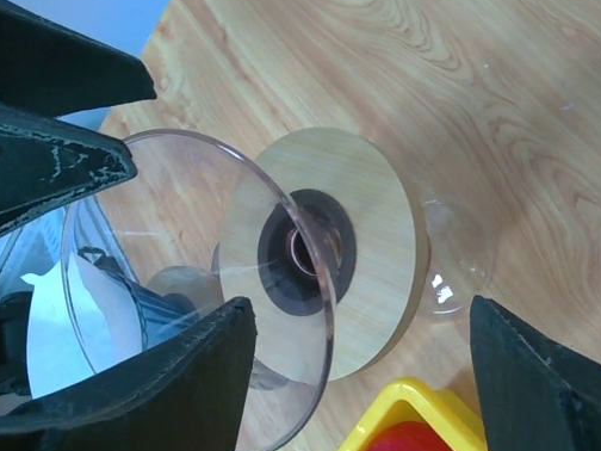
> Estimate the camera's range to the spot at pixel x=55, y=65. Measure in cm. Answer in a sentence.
The spot at pixel x=55, y=65 lies at roughly 20.3 centimeters from the camera.
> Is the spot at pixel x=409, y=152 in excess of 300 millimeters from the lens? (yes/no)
Yes.
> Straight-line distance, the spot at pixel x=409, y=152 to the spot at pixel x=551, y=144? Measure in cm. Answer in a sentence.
distance from the spot at pixel x=409, y=152 to the spot at pixel x=551, y=144 is roughly 10.2 centimeters
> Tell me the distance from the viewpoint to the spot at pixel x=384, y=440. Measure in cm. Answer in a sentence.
The z-distance from the camera to the spot at pixel x=384, y=440 is 30.2 centimeters.
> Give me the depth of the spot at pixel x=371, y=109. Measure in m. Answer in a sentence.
Along the camera's viewing axis, the spot at pixel x=371, y=109 is 0.400 meters out.
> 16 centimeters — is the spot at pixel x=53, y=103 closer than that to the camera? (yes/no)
No.
